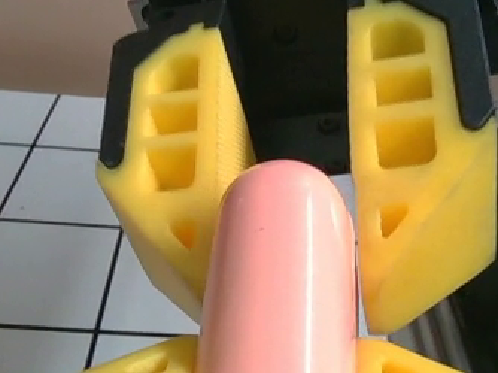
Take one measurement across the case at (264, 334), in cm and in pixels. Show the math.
True span ≈ 2.0 cm
Endpoints: (200, 334), (357, 334)
Apparent span = 357 − 200 = 157 px
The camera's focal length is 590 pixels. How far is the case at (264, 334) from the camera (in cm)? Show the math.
Distance = focal length × true span / apparent span = 590 × 2.0 / 157 = 7.5 cm
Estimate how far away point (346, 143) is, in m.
0.170
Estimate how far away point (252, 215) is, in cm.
8.3
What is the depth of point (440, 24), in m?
0.117
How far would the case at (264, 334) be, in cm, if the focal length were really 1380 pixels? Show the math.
Distance = focal length × true span / apparent span = 1380 × 2.0 / 157 = 17.6 cm
